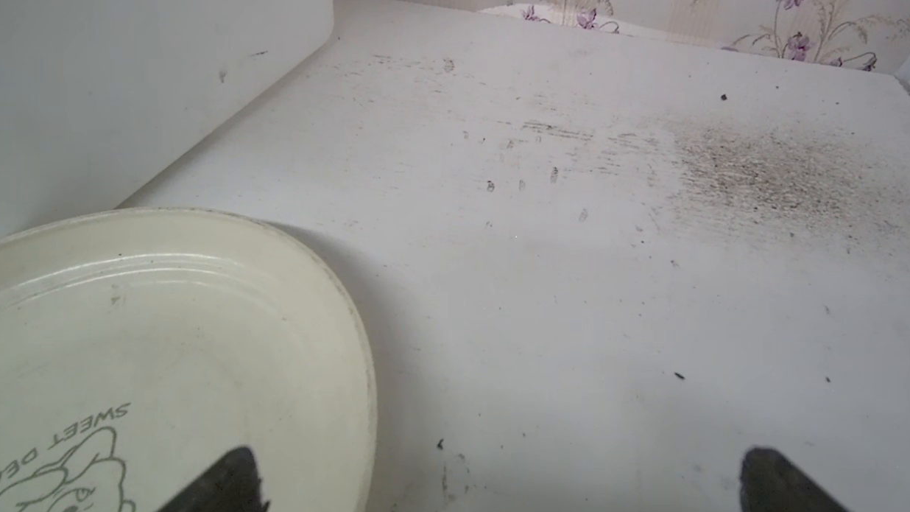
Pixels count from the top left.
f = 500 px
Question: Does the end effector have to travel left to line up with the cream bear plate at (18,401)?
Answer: yes

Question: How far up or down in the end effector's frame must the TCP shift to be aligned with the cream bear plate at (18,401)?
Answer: 0.058 m down

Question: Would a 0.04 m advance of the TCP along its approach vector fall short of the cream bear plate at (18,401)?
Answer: yes

